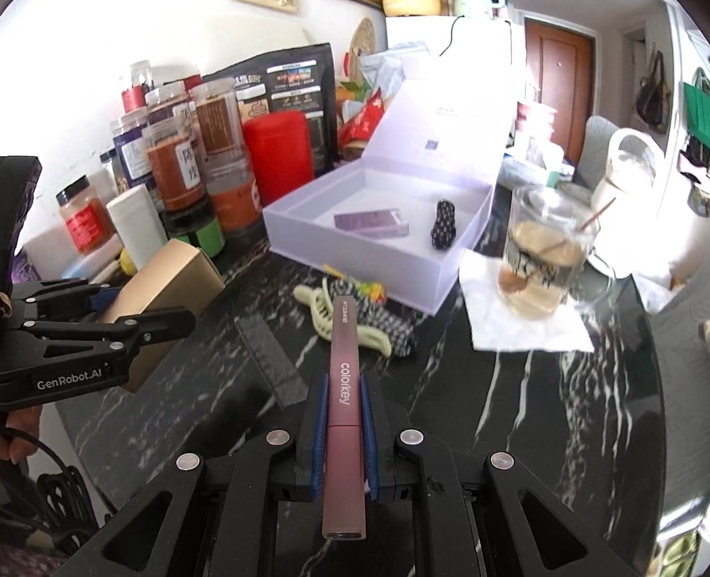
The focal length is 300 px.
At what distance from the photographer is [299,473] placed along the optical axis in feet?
0.20

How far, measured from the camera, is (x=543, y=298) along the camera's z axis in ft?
0.75

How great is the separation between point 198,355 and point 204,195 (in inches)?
8.41

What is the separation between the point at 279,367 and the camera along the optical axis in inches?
8.36

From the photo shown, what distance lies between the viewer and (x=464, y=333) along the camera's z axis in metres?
0.25

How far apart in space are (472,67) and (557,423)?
541 mm

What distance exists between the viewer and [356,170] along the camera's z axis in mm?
457

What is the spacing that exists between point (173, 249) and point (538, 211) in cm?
30.2

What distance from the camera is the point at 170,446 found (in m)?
0.18

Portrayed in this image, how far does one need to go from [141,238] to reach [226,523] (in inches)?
14.38

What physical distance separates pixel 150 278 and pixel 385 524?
8.42 inches

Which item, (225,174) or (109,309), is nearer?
(109,309)

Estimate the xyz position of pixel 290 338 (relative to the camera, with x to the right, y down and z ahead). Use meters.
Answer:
(-0.058, 0.045, 0.258)

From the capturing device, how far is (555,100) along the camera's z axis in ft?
7.94

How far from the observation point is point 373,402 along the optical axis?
0.09m

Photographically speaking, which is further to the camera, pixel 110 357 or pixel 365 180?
pixel 365 180

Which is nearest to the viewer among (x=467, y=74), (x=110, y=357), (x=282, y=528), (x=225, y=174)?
(x=110, y=357)

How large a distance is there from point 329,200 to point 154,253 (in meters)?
0.26

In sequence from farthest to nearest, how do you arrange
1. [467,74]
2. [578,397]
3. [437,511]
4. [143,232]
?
[467,74] → [143,232] → [578,397] → [437,511]

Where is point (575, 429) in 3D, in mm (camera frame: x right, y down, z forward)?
(175, 108, 165)

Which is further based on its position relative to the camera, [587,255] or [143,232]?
[143,232]

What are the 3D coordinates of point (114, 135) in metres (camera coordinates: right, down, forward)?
(-0.308, -0.205, 0.250)

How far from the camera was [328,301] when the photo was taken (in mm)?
263
